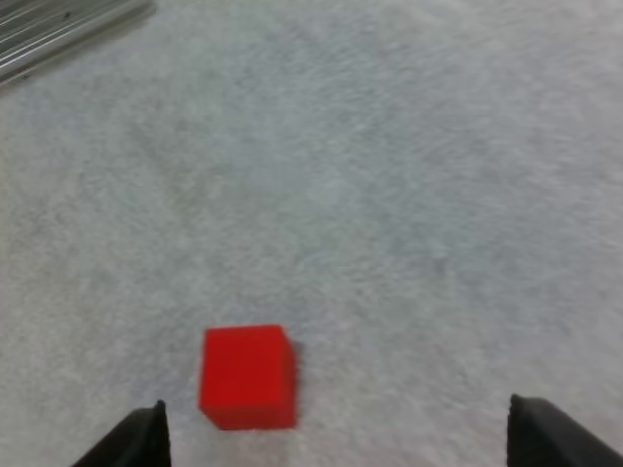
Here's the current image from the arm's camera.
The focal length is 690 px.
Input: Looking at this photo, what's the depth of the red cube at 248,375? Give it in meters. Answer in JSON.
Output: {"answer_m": 0.319}
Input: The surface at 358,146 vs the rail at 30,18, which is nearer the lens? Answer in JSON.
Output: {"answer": "surface at 358,146"}
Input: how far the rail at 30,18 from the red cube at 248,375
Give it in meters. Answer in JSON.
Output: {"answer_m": 0.356}
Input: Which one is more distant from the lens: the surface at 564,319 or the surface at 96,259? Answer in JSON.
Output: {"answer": "surface at 96,259"}
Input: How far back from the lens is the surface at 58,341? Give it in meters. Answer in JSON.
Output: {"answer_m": 0.389}
